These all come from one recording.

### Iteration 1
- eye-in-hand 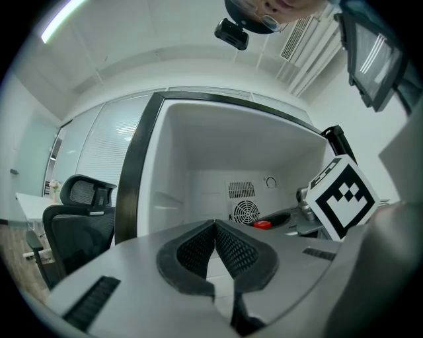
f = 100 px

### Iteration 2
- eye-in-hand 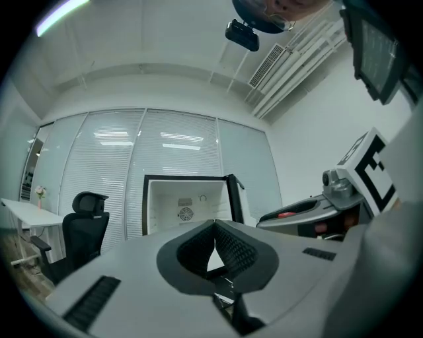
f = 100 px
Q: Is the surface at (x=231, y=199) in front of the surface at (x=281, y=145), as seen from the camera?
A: Yes.
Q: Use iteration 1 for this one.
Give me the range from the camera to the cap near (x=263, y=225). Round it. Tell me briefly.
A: 0.15 metres from the camera.
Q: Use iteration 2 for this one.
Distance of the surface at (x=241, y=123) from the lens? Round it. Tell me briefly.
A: 1.67 metres.
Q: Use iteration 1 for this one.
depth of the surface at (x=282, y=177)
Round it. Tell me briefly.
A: Around 0.33 metres.
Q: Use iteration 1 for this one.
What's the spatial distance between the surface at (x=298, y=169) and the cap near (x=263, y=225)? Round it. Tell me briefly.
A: Estimated: 0.24 metres.
